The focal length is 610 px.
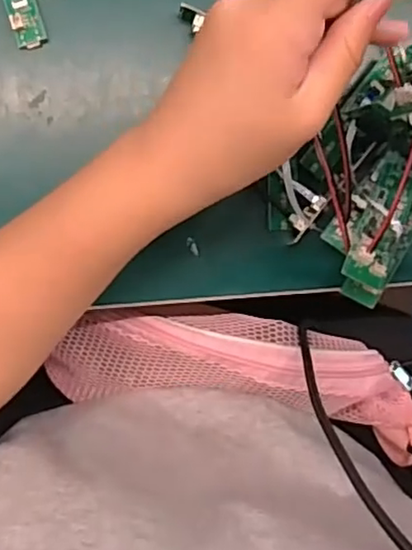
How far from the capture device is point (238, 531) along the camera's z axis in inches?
11.14

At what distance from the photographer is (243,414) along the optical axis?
15.43 inches

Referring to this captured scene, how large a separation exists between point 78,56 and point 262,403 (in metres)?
0.238

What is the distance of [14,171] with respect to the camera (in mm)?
331

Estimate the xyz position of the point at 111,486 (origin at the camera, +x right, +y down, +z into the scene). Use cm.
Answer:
(-4.1, 8.9, 27.3)

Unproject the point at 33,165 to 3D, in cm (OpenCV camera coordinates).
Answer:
(-9.8, -6.2, 33.3)

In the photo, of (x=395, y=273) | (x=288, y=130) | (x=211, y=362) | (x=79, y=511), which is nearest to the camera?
(x=288, y=130)

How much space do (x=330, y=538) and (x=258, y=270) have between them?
0.444 feet

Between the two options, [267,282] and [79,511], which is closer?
[79,511]

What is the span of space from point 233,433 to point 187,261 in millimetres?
111

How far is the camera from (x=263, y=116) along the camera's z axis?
21.9 cm

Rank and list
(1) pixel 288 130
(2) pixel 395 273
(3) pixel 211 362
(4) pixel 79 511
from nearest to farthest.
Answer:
1. (1) pixel 288 130
2. (4) pixel 79 511
3. (2) pixel 395 273
4. (3) pixel 211 362

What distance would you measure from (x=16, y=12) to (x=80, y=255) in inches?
6.15

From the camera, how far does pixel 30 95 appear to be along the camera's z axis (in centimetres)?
32.7

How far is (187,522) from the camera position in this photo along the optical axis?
0.273 m

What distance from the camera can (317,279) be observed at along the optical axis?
1.162 ft

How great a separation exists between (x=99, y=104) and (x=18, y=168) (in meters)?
0.058

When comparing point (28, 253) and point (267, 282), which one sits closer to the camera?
point (28, 253)

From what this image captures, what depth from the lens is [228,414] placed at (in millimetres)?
392

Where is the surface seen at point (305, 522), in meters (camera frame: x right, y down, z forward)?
(0.043, 0.109, 0.296)

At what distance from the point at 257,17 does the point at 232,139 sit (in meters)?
0.044

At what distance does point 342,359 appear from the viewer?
0.416 meters

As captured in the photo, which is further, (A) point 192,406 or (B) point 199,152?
(A) point 192,406
